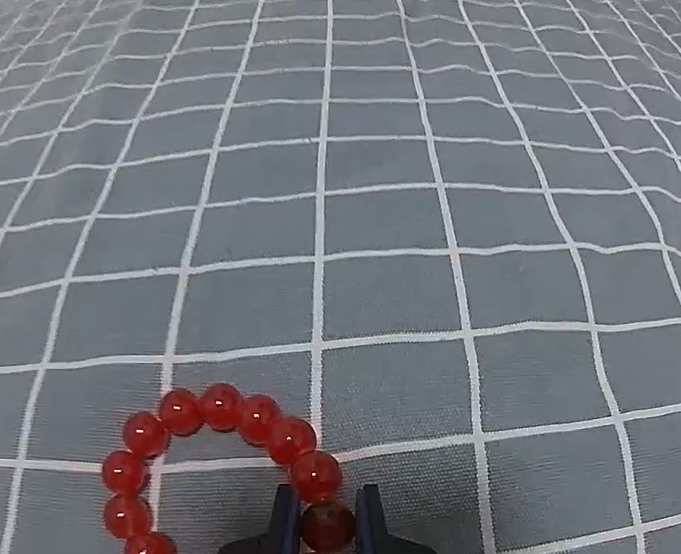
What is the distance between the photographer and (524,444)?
142mm

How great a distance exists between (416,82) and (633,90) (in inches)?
6.00

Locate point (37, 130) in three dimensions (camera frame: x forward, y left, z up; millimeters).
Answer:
(256, 174, 94)

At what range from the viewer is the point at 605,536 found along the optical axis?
0.401ft

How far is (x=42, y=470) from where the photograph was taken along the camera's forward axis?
137 millimetres

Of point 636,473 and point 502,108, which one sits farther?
point 502,108

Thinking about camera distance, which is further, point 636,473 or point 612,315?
point 612,315

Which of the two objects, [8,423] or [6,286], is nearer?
[8,423]

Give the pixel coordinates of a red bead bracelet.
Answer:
(186, 417)

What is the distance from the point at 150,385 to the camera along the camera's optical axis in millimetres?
157

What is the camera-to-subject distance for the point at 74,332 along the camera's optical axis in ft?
0.558

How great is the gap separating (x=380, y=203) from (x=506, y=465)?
4.49 inches

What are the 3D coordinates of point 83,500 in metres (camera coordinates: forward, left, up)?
(0.132, 0.079, -0.065)

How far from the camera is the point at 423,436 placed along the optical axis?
14.5cm

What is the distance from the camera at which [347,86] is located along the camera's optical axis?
268mm

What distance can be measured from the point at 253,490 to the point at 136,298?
8.5cm

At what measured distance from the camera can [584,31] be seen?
1.102ft

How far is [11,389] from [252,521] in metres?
0.103
